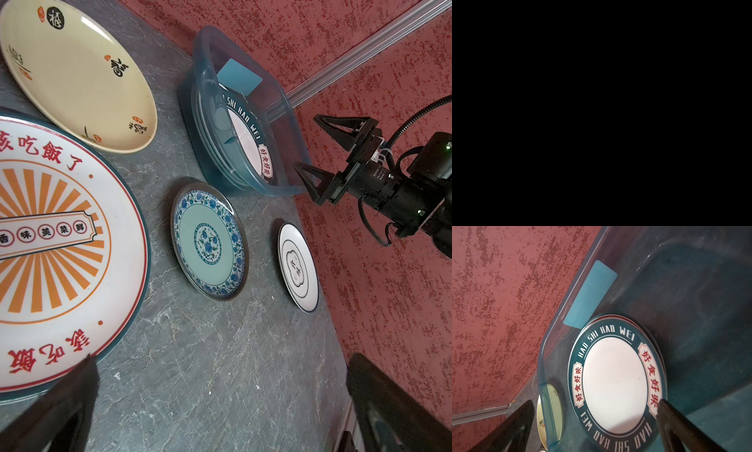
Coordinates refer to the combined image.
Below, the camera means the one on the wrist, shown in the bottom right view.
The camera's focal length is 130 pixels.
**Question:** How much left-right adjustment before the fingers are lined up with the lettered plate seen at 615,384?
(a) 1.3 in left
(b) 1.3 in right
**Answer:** b

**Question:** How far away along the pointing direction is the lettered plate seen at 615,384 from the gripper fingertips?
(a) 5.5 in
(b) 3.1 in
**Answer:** b

